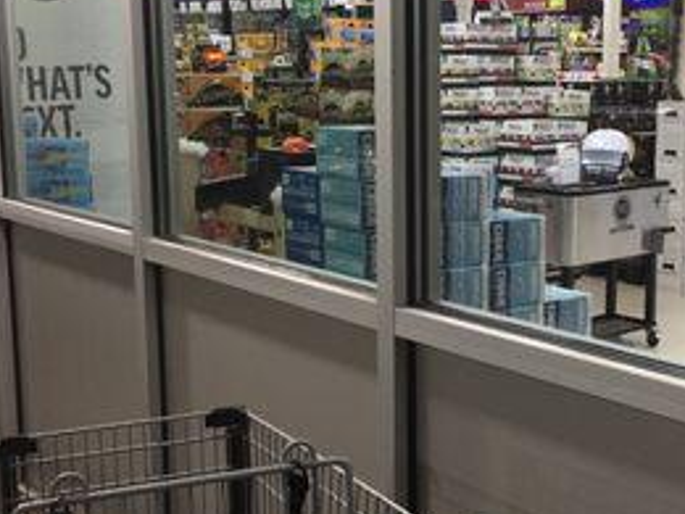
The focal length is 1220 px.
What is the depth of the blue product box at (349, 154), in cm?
287.1
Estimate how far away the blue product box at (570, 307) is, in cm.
309.6
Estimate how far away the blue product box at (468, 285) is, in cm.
252.9
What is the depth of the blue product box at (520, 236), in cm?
285.4
